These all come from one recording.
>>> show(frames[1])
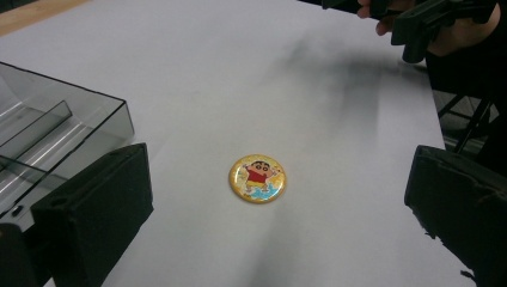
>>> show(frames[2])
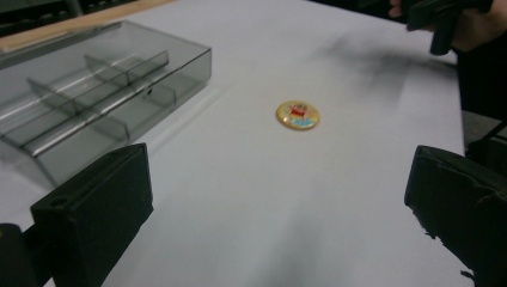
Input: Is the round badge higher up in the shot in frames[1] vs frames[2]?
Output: no
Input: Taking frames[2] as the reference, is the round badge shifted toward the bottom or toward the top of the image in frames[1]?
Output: toward the bottom
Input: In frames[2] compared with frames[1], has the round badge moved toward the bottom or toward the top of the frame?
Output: toward the top
